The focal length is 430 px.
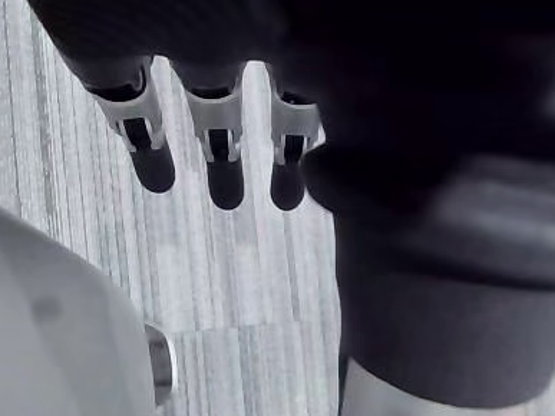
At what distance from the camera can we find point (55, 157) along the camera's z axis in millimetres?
509

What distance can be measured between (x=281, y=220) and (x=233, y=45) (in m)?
0.523

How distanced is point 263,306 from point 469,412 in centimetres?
50.7

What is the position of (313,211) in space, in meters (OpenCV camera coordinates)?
(0.051, 0.006, 0.621)

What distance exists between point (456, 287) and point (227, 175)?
0.454ft

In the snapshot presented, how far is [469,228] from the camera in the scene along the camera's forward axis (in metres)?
0.053

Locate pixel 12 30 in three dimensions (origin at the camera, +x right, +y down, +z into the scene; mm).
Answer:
(-286, -188, 521)

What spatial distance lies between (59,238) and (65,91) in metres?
0.168

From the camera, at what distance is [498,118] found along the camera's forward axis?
0.050 meters

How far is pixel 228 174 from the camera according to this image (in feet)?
0.609

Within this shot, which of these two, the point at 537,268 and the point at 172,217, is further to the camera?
the point at 172,217

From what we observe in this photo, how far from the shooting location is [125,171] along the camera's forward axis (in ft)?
1.754

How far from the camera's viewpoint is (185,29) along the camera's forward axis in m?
0.078

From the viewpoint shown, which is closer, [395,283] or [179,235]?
[395,283]

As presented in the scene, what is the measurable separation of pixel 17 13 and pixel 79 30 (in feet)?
1.753

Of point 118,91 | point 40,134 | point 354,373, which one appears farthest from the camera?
point 40,134

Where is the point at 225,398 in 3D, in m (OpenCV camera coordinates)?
(-0.065, 0.236, 0.518)

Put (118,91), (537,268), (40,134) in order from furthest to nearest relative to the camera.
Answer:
(40,134) → (118,91) → (537,268)

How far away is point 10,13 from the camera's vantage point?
52.4cm

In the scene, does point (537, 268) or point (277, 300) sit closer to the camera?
point (537, 268)

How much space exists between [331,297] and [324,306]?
0.058 feet

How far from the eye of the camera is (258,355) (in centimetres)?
54.5

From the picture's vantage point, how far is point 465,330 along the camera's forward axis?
60 millimetres
